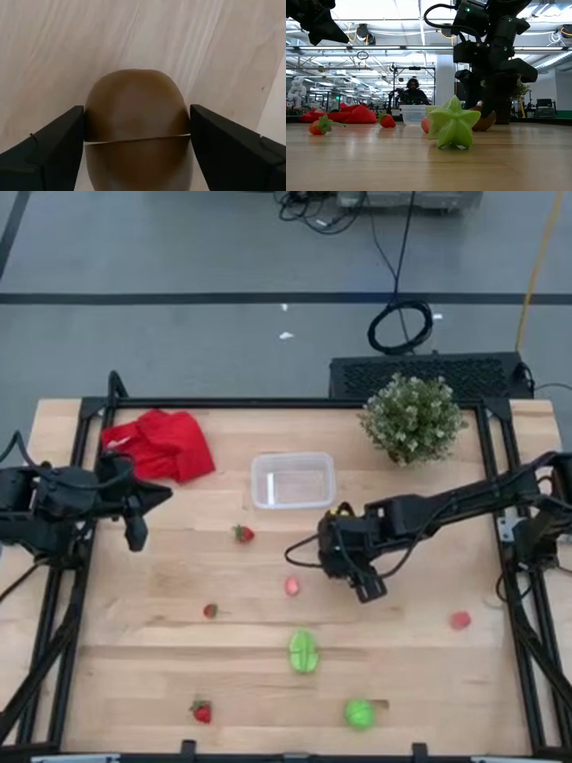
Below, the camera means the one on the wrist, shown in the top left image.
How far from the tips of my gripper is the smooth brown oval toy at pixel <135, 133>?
I'd put it at 0.024 meters.
